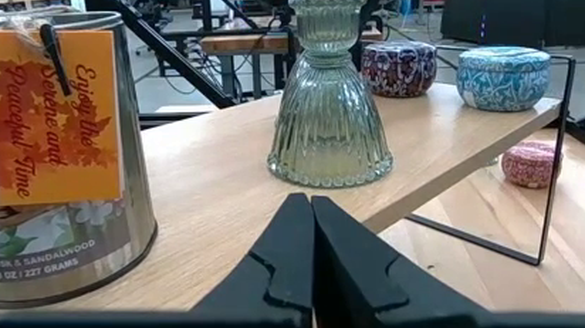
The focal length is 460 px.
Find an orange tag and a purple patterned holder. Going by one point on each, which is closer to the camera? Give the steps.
Orange tag: at (54, 131), depth ≈ 13.0 cm
Purple patterned holder: at (399, 63), depth ≈ 38.9 cm
Compare the depths: 13.0 < 38.9
Closer: orange tag
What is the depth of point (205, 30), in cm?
218.1
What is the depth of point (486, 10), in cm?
443.2
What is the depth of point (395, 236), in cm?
46.4
